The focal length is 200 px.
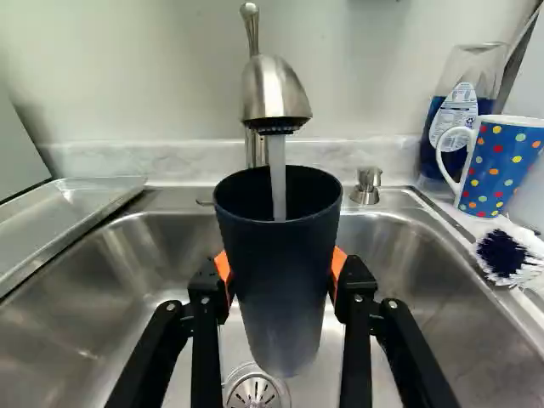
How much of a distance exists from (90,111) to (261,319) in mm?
564

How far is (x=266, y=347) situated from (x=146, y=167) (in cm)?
47.6

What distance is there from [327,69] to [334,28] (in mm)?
59

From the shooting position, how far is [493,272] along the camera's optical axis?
21.4 centimetres

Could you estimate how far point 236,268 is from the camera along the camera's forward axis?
110 mm

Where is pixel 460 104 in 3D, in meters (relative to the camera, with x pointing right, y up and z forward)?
(0.293, 0.174, 0.323)

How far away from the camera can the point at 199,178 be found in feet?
1.521

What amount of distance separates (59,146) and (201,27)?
411 millimetres

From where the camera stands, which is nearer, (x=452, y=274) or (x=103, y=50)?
(x=452, y=274)

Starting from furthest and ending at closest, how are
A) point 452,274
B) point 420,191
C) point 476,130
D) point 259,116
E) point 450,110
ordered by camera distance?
point 420,191 → point 450,110 → point 476,130 → point 452,274 → point 259,116

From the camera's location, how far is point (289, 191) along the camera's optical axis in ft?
0.498

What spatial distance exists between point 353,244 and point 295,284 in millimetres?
277

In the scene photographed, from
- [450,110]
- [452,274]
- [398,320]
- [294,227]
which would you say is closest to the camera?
[294,227]

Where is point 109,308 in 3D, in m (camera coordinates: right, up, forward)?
(-0.277, -0.158, 0.324)

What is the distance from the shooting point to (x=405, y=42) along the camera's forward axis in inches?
13.48

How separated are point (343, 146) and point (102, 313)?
1.676 ft

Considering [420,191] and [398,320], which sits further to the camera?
[420,191]

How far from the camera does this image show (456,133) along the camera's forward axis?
1.070 ft

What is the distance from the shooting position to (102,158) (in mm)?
452

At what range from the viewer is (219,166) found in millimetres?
452

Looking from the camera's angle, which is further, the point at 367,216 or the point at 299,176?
the point at 367,216

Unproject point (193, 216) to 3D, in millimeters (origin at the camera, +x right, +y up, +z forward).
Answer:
(-156, -8, 367)

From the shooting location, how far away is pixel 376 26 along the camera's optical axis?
335mm
